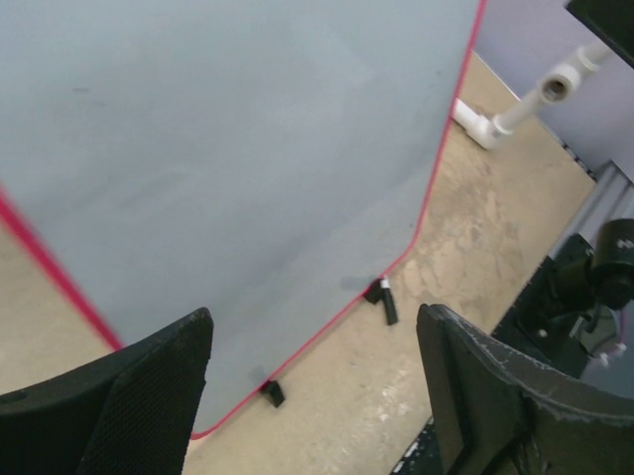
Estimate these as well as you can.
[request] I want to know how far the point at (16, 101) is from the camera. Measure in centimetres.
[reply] 12.3 centimetres.
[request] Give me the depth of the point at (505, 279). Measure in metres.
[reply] 0.544 metres.
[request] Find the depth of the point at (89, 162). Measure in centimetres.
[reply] 14.8 centimetres.
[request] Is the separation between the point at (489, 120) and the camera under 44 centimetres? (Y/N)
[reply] N.
